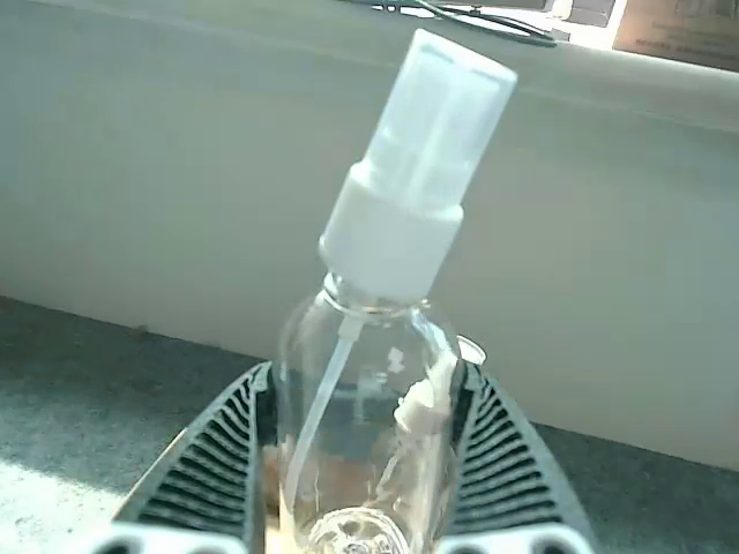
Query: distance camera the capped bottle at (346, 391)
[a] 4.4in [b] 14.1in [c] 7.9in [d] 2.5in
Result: a
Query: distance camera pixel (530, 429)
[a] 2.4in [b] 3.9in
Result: b
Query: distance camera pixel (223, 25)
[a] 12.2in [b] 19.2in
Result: a
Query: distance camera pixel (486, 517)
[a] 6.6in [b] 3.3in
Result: b
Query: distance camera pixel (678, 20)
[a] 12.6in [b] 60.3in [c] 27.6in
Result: a
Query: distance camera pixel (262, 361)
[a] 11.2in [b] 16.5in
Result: b
